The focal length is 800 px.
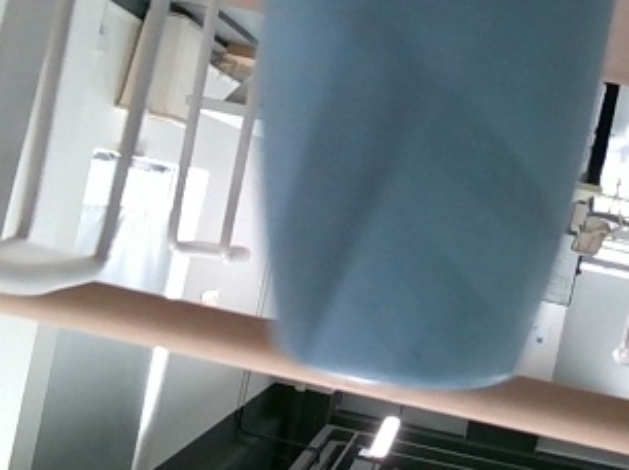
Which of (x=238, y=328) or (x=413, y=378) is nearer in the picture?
(x=413, y=378)

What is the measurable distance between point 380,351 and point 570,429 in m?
0.072

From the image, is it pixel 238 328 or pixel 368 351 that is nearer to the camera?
pixel 368 351

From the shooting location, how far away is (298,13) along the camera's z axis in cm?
14.5

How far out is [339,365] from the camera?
15.2 cm

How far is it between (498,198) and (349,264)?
29 mm

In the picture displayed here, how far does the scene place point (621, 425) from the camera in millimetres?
186

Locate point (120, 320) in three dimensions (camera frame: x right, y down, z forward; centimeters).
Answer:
(-4.8, 2.2, 21.4)

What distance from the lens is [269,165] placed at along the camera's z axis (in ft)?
0.522

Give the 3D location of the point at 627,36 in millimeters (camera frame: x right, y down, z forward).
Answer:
(176, -113, 429)

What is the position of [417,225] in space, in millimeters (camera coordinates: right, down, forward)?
(18, -2, 139)

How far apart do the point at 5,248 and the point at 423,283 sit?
93mm

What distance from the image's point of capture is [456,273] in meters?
0.141

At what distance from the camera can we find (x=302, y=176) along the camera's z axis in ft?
0.491

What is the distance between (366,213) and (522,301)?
34mm

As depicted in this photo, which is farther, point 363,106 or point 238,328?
point 238,328

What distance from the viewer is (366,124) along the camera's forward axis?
13.9 cm

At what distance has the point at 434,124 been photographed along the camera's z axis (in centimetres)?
13.5

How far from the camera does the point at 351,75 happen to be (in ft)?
0.453

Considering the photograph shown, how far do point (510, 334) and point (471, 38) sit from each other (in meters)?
0.055
